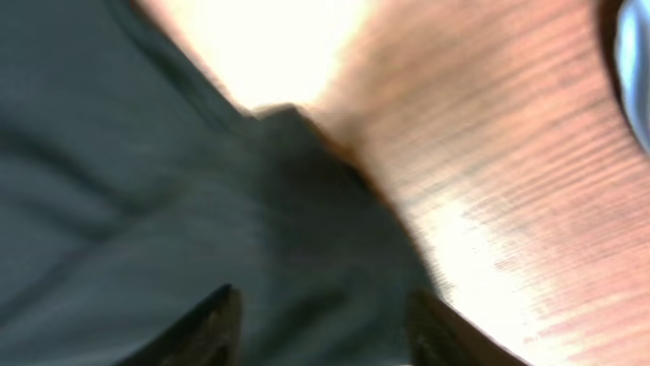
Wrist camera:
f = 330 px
forward TCP travel left to the black garment at pixel (x=173, y=197) (cm): 6.0
the black garment at pixel (x=173, y=197) sideways correction (cm): left by 6.8
